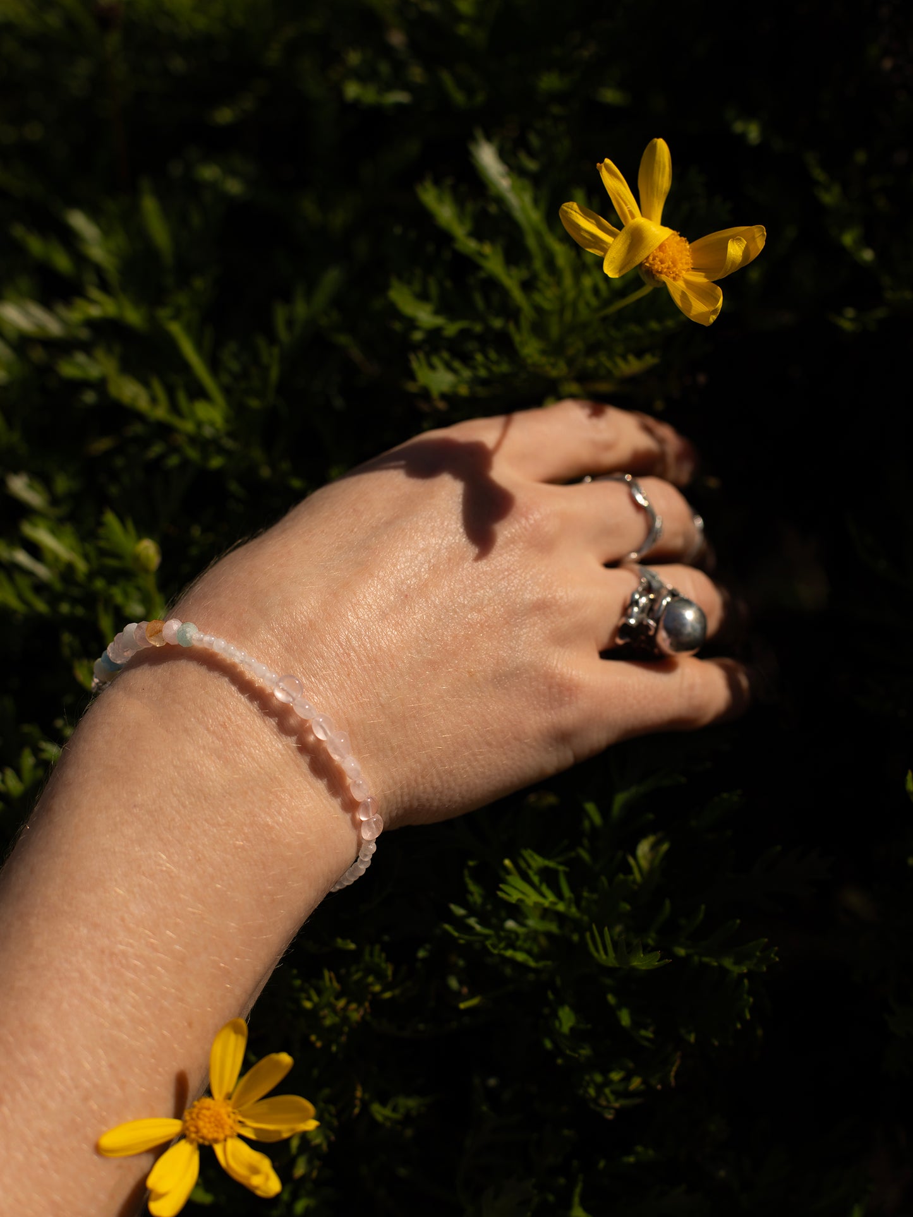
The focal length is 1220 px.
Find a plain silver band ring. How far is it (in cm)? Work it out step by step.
Position in the image: (642, 504)
Edges: (618, 473), (651, 548)
Size in pixels = sqrt((651 - 618)**2 + (548 - 473)**2) = 82 px
True size ~ 1.7 cm
Depth = focal length * true size / size in pixels = 1220 * 1.7 / 82 = 25.3 cm
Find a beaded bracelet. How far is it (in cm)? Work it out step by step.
Position in the image: (279, 690)
Edges: (131, 622), (381, 819)
Size in pixels = sqrt((381 - 131)**2 + (819 - 622)**2) = 318 px
True size ~ 5.7 cm
Depth = focal length * true size / size in pixels = 1220 * 5.7 / 318 = 21.9 cm
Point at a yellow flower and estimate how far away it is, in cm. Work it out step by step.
Position in the image: (659, 240)
Edges: (566, 203), (725, 276)
Size in pixels = sqrt((725 - 566)**2 + (276 - 203)**2) = 175 px
True size ~ 3.0 cm
Depth = focal length * true size / size in pixels = 1220 * 3.0 / 175 = 20.9 cm
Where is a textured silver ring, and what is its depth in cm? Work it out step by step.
Position in the image: (661, 621)
Edges: (630, 595), (697, 650)
Size in pixels = sqrt((697 - 630)**2 + (650 - 595)**2) = 87 px
True size ~ 1.8 cm
Depth = focal length * true size / size in pixels = 1220 * 1.8 / 87 = 25.2 cm
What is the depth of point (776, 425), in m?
0.282
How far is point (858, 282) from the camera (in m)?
0.279
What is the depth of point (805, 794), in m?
0.266
